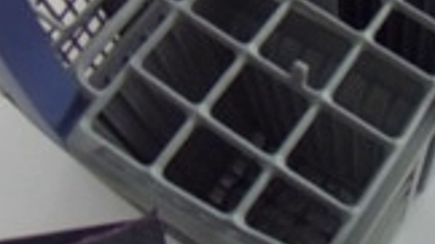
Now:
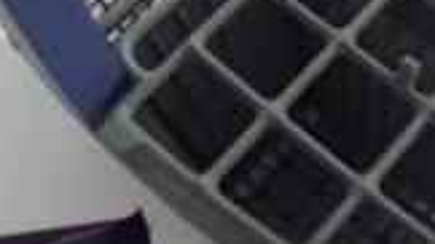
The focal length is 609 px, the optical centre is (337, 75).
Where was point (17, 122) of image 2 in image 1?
out of view
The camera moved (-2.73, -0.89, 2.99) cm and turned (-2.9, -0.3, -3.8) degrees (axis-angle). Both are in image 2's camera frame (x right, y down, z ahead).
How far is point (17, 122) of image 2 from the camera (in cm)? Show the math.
Same point in image 1: out of view, so can't triangulate
Estimated depth ≈ 23.1 cm
